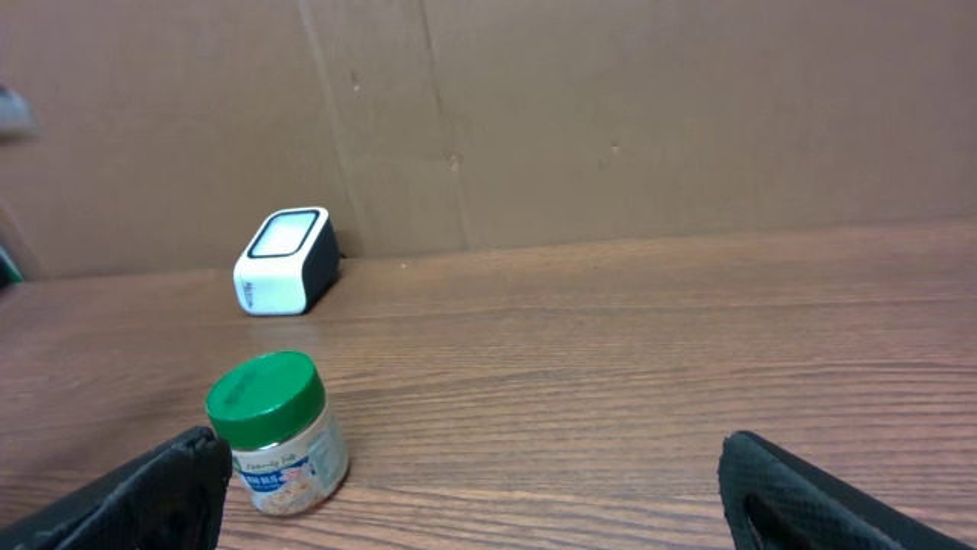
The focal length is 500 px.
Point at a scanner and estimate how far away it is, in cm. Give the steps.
Position in the image: (287, 262)
Opposite edges: (237, 262), (339, 262)
Span in the image = 339 − 237 = 102 px
Real span ≈ 11.7 cm
Depth = focal length × real span / span in the image = 500 × 11.7 / 102 = 57.4 cm
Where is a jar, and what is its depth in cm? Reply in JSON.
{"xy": [275, 436], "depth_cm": 28.1}
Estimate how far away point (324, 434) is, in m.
0.300
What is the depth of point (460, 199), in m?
0.632
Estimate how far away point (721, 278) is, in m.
0.493
